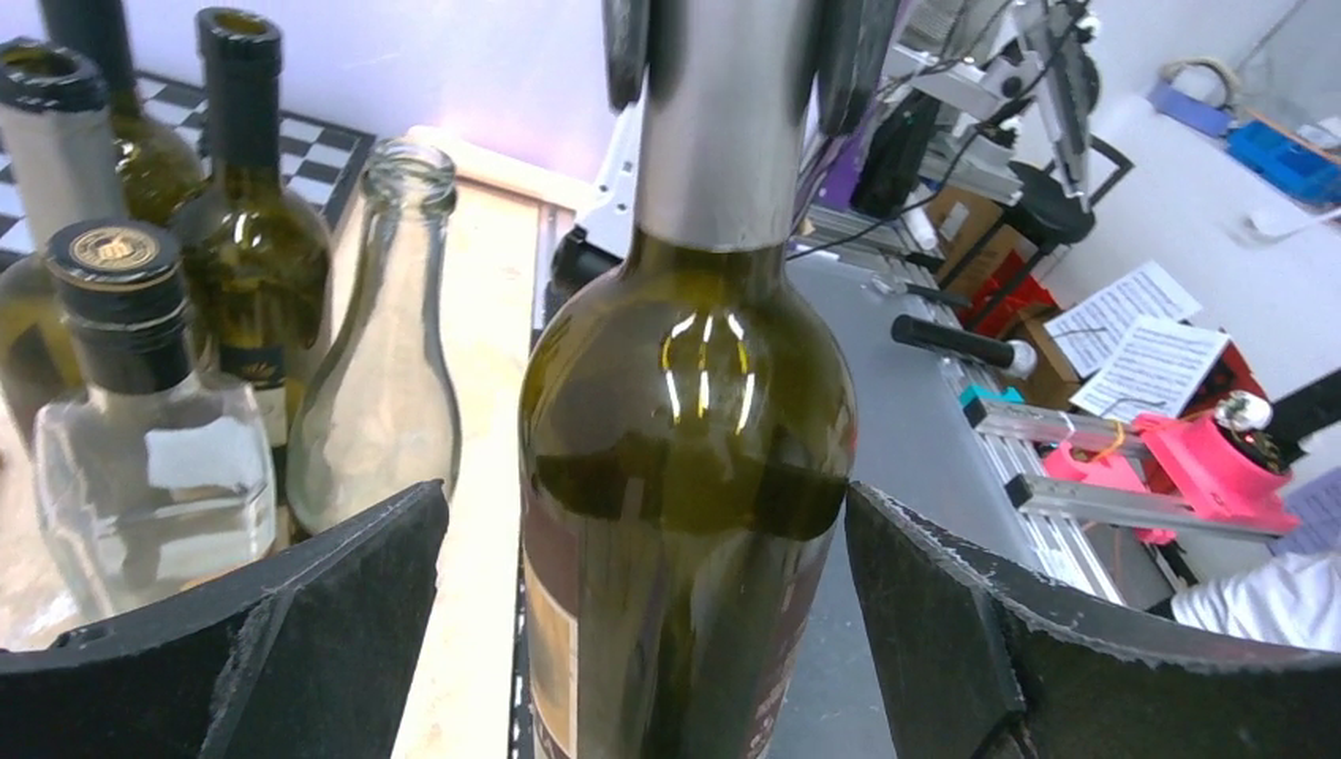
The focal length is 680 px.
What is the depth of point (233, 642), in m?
0.076
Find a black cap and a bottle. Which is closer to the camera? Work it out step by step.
Black cap: pixel (122, 304), depth ~ 18.6 cm
Bottle: pixel (688, 475), depth ~ 11.4 cm
Compare the depths: 11.4 < 18.6
Closer: bottle
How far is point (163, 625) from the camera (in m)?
0.076
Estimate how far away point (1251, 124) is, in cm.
219.9
